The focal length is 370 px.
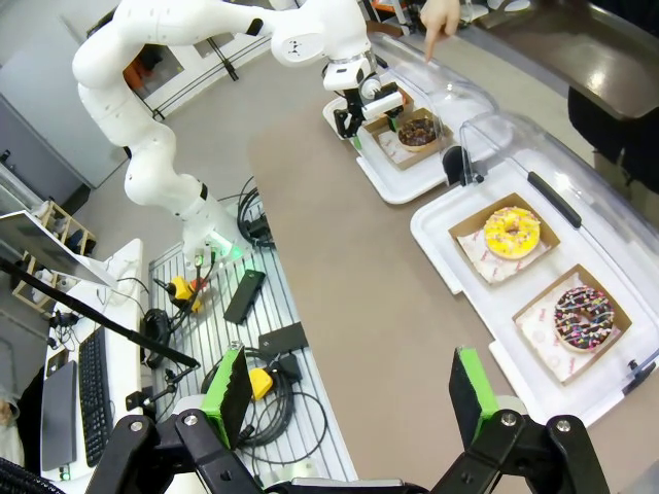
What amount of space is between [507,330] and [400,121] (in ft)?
1.710

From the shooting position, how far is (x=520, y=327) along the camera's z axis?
49.5cm

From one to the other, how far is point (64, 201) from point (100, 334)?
4.105 metres

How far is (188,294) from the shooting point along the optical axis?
3.169ft

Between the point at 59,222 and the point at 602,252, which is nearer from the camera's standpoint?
the point at 602,252

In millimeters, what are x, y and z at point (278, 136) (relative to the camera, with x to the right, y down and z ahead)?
(-149, -341, 1033)

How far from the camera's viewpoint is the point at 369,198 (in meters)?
0.764

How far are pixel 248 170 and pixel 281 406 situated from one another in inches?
82.94

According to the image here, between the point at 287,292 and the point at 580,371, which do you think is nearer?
the point at 580,371

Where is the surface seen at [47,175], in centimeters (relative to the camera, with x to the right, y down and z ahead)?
(-351.4, -98.8, 363.8)

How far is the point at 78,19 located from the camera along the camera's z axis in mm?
2630

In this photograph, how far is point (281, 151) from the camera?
38.67 inches

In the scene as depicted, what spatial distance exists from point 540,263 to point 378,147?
1.483 ft

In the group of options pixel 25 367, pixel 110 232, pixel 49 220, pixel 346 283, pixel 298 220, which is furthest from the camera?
pixel 110 232

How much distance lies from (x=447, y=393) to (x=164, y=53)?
14.368 feet

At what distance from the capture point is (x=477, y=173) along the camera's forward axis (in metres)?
0.613

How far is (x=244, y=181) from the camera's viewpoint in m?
2.518

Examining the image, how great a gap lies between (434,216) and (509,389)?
0.328 metres

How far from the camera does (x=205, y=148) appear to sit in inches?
120.53

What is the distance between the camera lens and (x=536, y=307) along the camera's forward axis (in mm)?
501

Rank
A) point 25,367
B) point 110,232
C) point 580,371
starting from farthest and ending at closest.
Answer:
point 110,232 → point 25,367 → point 580,371

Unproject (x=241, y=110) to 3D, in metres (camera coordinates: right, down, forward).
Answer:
(-0.810, -1.315, 3.173)

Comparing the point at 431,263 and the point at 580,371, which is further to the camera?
the point at 431,263
